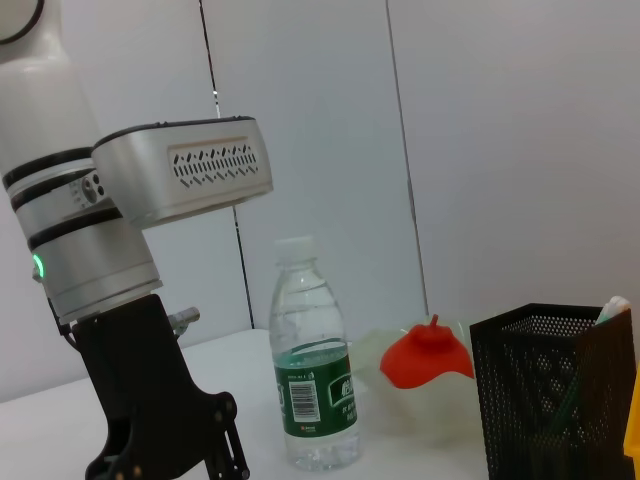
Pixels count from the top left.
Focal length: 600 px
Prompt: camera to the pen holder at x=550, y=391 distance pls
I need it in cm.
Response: The pen holder at x=550, y=391 sits about 35.1 cm away.

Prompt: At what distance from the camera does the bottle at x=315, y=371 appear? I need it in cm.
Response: Maybe 45.2 cm.

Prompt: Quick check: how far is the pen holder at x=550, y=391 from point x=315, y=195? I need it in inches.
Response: Straight line: 21.1 in.

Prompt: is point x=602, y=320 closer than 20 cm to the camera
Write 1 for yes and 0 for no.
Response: 0

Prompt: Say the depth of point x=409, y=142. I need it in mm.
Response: Its depth is about 700 mm.

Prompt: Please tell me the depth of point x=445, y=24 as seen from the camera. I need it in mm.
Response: Roughly 636 mm.

